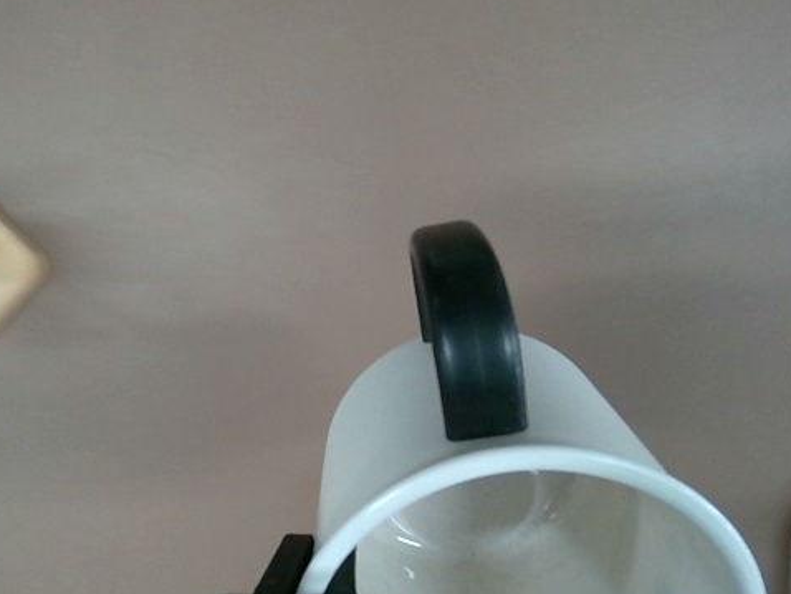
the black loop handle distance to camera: 4.7 inches
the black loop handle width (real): 0.7 inches
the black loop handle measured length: 1.8 inches
